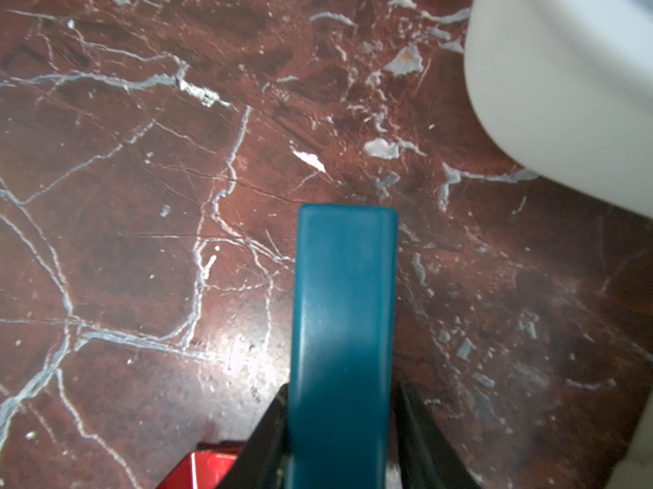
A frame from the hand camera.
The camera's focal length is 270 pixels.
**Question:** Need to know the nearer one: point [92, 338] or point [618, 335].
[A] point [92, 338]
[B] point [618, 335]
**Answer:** B

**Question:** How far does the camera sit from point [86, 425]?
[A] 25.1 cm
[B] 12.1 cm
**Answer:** B

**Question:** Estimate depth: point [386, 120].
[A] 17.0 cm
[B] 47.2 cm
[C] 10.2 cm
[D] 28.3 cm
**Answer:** C

